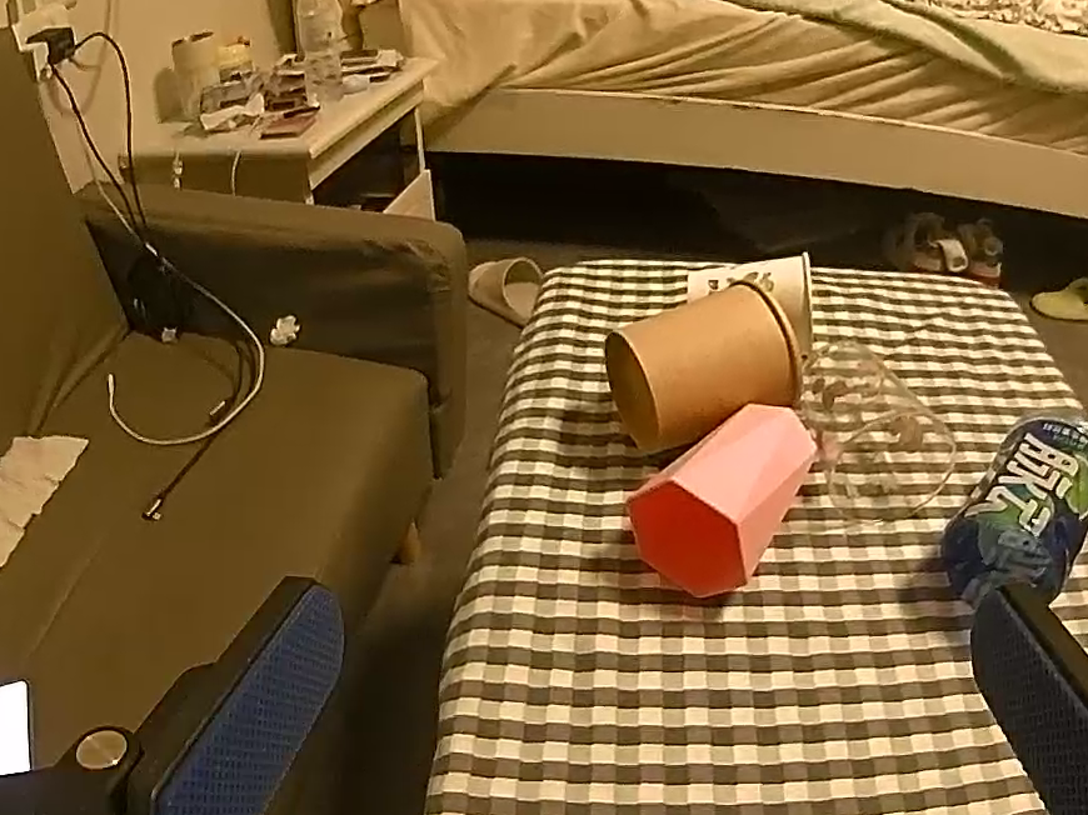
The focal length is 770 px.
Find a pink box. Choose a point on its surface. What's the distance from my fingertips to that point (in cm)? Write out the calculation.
Where the fingertips would meet: pixel (651, 569), depth ≈ 13.1 cm
Pink box: pixel (707, 514), depth ≈ 33.5 cm
Forward = object depth − fingertip depth = 33.5 − 13.1 = 20.4 cm
Right of the fingertips ≈ 2.4 cm
Down from the fingertips ≈ 2.9 cm
Straight-line distance = √(forward² + right² + down²) = √(20.4² + 2.4² + 2.9²) = 20.7 cm
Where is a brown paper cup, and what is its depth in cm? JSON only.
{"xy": [685, 366], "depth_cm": 40.1}
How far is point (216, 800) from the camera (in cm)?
6.9
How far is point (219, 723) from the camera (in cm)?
7.3
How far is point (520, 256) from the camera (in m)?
1.646
